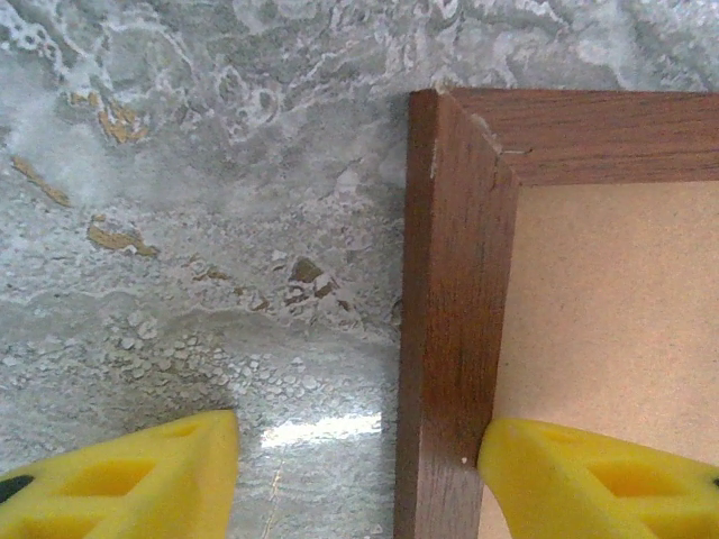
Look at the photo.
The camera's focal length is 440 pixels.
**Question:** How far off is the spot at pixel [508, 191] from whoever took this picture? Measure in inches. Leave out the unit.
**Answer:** 2.8

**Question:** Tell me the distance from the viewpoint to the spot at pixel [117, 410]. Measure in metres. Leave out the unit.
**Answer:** 0.087

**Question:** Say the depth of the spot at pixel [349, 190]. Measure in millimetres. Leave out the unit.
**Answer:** 82

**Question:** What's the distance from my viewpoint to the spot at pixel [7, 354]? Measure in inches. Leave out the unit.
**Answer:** 3.1

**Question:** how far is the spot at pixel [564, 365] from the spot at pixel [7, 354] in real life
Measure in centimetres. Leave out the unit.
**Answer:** 11.0

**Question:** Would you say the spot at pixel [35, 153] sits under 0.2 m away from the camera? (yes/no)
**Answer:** Yes

